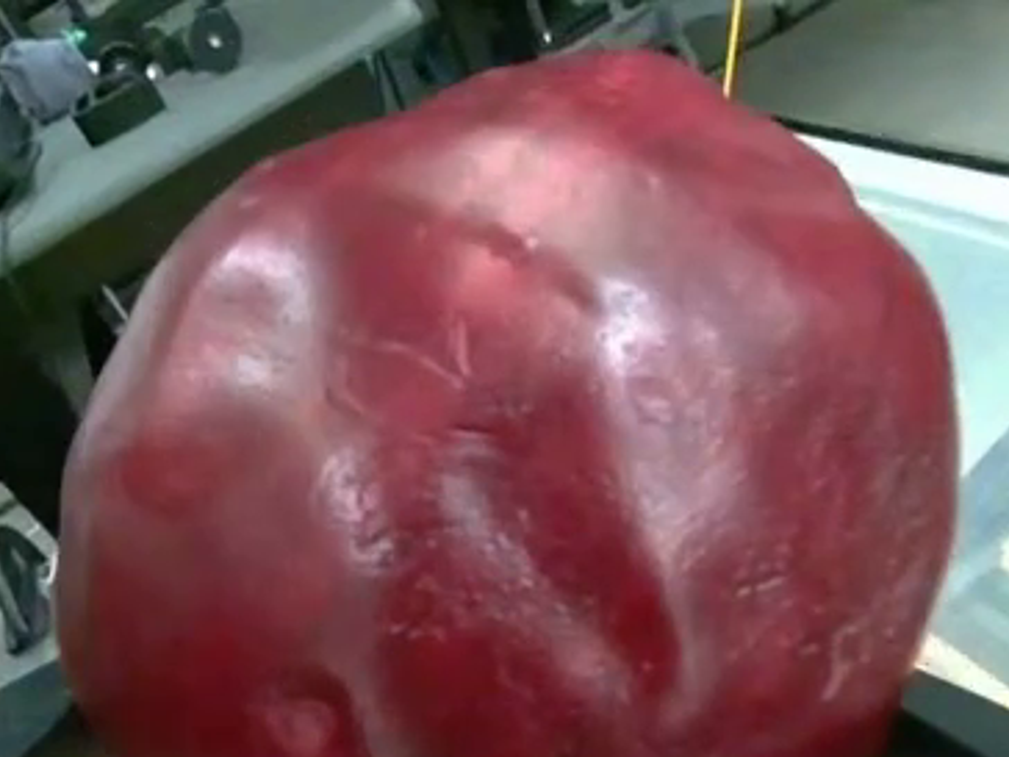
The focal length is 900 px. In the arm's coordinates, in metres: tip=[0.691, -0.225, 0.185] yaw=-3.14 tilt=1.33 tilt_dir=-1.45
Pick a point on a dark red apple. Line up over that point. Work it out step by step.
Dark red apple: at (511, 483)
Where the gripper would land: (476, 653)
Error right in the image ≈ 0.016 m
Error up in the image ≈ -0.024 m (measured parallel to the ground, though from here the point appears above the landing spot)
Image right, in the arm's axes = (cos(yaw), sin(yaw)) = (cos(-3.14), sin(-3.14)) = (-1.000, -0.002)
Image up, in the arm's axes = (-sin(yaw), cos(yaw)) = (0.002, -1.000)
Move = error right * image right + error up * image up = 0.016 * (-1.000, -0.002) + (-0.024) * (0.002, -1.000) = (-0.016, 0.024) m
Target = tip + move = (0.691, -0.225) + (-0.016, 0.024) = (0.675, -0.201) m
Length of the move = sqrt((-0.016)^2 + 0.024^2) = 0.029 m
Lined up already (within 0.02 m)? 0.029 >= 0.02, so no
